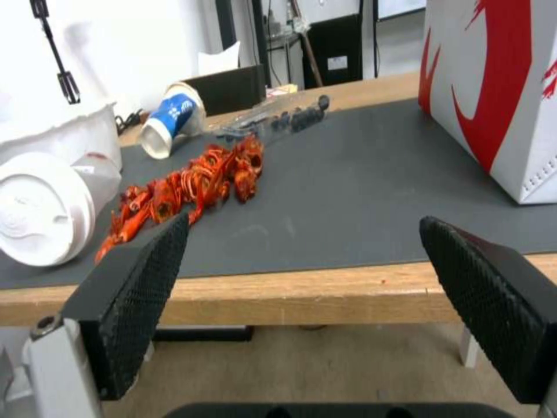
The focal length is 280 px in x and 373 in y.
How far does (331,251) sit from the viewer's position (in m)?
0.230

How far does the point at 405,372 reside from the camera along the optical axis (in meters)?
1.012

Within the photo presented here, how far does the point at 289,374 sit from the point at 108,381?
1096mm

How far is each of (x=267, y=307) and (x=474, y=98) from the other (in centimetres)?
24.9

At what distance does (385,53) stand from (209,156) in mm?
2555

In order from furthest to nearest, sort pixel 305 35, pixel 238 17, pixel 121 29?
pixel 305 35 → pixel 238 17 → pixel 121 29

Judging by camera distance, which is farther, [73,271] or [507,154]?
[73,271]

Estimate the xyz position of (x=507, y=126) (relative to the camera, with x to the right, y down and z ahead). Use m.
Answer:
(0.187, -0.053, 0.230)

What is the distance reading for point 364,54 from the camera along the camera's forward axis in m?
2.568

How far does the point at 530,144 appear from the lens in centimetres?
20.8

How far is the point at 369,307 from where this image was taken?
189 mm

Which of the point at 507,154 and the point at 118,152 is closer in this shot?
the point at 507,154

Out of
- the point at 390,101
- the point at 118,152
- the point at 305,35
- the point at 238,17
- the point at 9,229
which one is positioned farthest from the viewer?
the point at 305,35

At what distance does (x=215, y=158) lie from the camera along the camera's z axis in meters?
0.386

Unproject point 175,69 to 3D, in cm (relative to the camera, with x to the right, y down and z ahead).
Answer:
(-29.2, -29.4, 77.2)

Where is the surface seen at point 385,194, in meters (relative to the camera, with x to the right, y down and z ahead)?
(0.105, -0.013, 0.282)

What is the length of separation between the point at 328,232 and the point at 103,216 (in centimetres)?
30.1

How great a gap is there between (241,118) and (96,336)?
49.4 cm

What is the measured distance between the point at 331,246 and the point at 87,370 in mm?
192

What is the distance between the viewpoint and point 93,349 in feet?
0.221

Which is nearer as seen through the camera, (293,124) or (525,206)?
(525,206)

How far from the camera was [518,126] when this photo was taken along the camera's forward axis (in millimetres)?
218

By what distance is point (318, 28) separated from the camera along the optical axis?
252.9 centimetres
